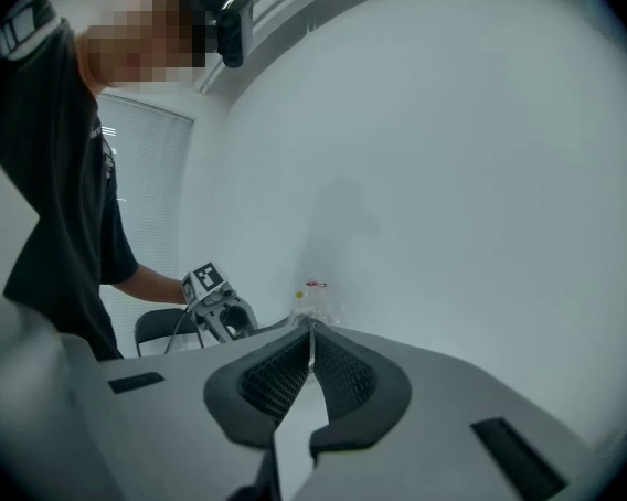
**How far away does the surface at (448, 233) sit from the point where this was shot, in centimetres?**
33.2 cm

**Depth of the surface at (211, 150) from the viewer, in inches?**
48.2 in

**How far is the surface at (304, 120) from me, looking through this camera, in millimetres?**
615 mm

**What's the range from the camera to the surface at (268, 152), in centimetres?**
75.4 cm

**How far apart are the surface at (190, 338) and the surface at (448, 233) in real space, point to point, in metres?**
1.570 m

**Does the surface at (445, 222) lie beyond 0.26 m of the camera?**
yes

